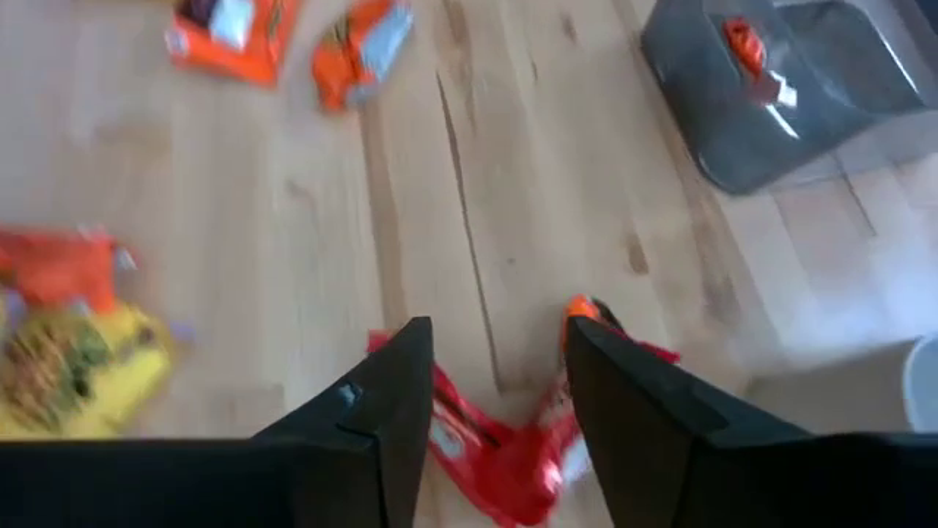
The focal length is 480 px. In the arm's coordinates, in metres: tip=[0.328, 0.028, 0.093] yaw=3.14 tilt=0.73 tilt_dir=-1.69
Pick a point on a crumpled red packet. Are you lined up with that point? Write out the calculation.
Crumpled red packet: pixel (499, 449)
Going straight down, the gripper lands at: (466, 388)
Offset right in the picture ~ 0.009 m
Offset up in the picture ~ -0.024 m
Picture right, in the arm's axes = (cos(yaw), sin(yaw)) = (cos(3.14), sin(3.14)) = (-1.000, 0.002)
Picture up, in the arm's axes = (-sin(yaw), cos(yaw)) = (-0.002, -1.000)
Move = offset right * picture right + offset up * picture up = 0.009 * (-1.000, 0.002) + (-0.024) * (-0.002, -1.000) = (-0.009, 0.024) m
New position = tip + move = (0.328, 0.028) + (-0.009, 0.024) = (0.319, 0.052) m
Distance to move = sqrt((-0.009)**2 + 0.024**2) = 0.026 m
Lined up (within 0.02 m)? 0.026 >= 0.02, so no
